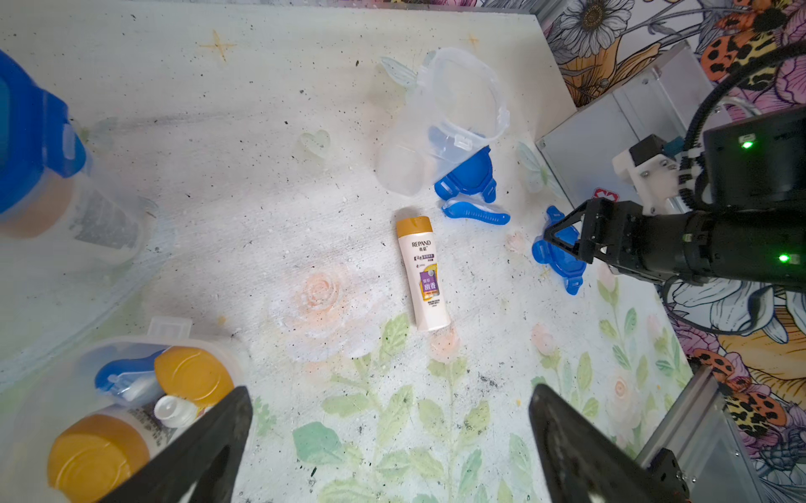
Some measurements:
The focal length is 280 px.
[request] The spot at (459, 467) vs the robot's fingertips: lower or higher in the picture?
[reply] lower
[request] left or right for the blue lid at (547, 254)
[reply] right
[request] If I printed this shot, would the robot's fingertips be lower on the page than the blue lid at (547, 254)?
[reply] yes
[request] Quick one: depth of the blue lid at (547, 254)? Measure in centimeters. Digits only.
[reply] 42.0
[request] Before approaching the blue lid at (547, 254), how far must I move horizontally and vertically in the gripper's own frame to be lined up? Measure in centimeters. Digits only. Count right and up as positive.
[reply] [22.8, -11.4]
